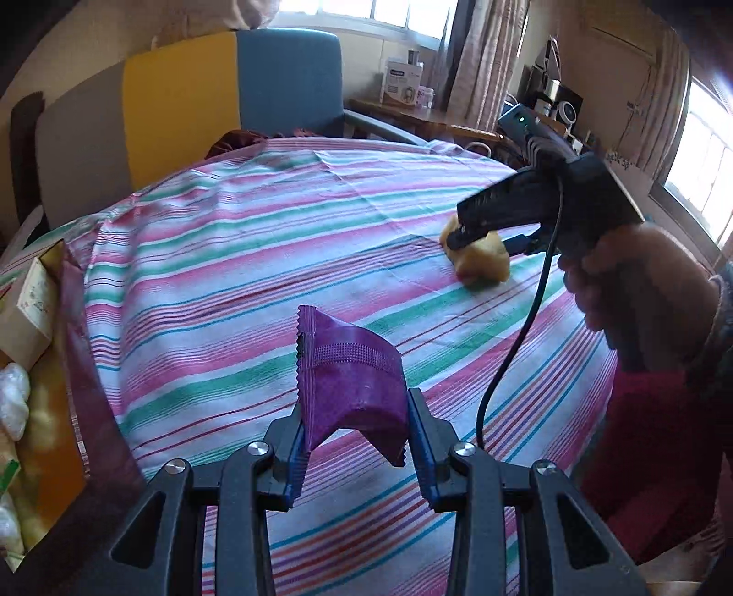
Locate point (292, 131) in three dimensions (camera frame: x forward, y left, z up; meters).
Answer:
(0.765, 0.227, 0.625)

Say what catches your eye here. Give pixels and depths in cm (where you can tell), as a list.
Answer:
- sponge [481, 264]: 24.4 cm
- cardboard box [28, 303]
- purple sachet [351, 385]: 9.3 cm
- black cable [518, 339]
- striped tablecloth [229, 257]: 23.0 cm

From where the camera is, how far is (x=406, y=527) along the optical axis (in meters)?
0.112

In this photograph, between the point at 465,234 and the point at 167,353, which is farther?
the point at 465,234

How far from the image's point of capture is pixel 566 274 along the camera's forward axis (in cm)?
15.2

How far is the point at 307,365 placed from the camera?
0.322 feet

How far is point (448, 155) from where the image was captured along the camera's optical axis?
2.002ft

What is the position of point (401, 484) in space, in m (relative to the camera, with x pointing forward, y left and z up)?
(0.128, -0.021, -0.086)

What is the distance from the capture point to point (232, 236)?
251 mm

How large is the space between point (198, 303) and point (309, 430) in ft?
0.518

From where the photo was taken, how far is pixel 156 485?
0.052m

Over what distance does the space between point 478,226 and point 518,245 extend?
3.42 inches

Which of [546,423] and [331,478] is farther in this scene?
[546,423]

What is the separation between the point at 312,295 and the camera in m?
0.213

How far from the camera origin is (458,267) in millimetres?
253

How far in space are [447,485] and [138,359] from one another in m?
0.197

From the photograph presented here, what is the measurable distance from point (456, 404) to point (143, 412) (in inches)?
7.81

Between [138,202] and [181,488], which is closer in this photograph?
[181,488]
